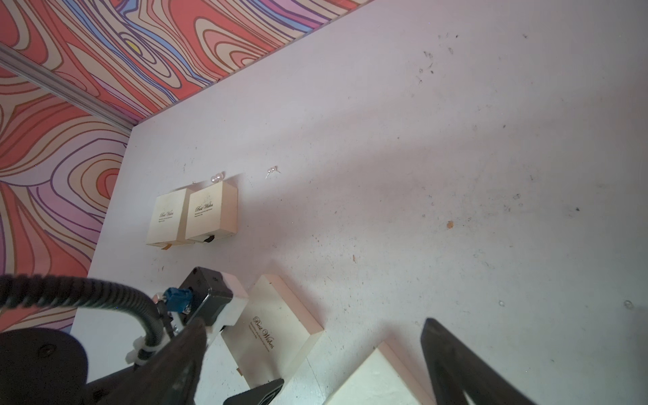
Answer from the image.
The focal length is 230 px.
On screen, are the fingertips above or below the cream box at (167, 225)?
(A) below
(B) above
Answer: (A)
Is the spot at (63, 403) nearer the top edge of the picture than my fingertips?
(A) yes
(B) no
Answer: (B)
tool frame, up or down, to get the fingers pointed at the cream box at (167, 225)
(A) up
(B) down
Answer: (B)
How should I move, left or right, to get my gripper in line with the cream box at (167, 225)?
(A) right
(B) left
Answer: (B)
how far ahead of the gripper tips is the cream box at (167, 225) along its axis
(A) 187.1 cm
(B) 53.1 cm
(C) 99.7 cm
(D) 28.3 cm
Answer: (D)
